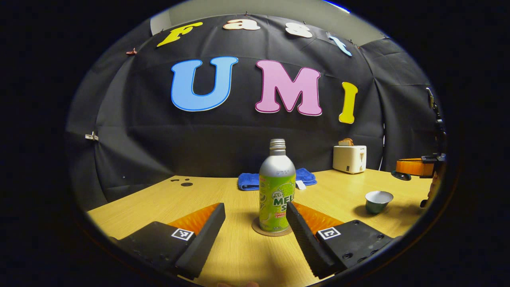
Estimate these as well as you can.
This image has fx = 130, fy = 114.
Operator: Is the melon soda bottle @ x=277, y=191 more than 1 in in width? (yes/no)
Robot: Yes
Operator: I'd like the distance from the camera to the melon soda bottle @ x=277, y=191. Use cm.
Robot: 15.9 cm
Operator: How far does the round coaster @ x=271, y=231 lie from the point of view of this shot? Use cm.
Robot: 16.5 cm
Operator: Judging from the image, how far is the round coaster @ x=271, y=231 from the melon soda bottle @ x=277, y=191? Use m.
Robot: 0.089 m
